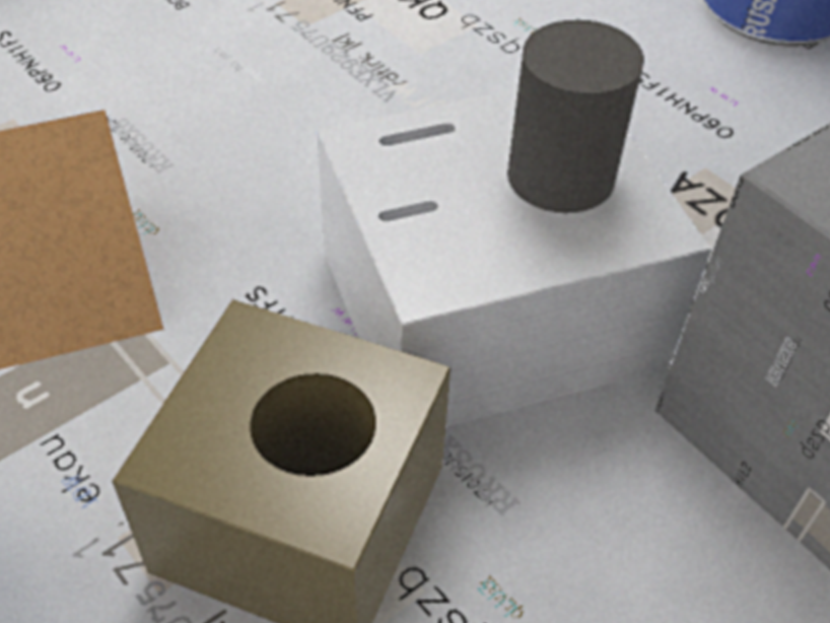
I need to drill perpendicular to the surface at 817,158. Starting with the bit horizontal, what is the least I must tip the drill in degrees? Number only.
90
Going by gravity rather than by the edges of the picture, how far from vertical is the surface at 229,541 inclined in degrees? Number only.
0
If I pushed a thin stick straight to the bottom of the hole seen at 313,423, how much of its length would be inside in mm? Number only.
46
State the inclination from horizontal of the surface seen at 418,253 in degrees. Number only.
0
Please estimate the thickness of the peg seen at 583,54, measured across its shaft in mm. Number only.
32
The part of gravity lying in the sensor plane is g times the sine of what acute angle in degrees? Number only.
42
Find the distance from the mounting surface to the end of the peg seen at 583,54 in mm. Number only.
42
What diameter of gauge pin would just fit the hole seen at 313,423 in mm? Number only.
32
